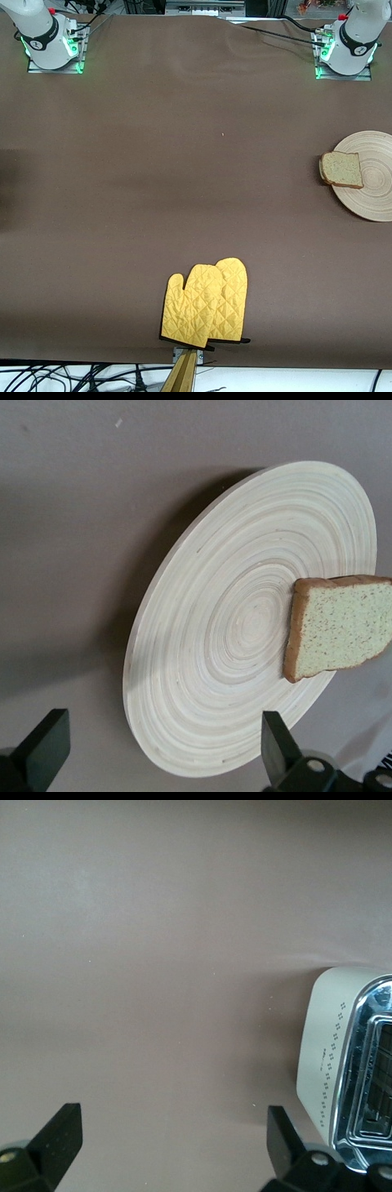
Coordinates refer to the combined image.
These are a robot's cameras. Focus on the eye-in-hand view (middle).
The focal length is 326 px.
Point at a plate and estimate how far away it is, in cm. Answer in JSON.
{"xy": [251, 633], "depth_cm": 31.4}
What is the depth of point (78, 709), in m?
0.245
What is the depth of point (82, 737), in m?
0.257
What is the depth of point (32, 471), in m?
0.170
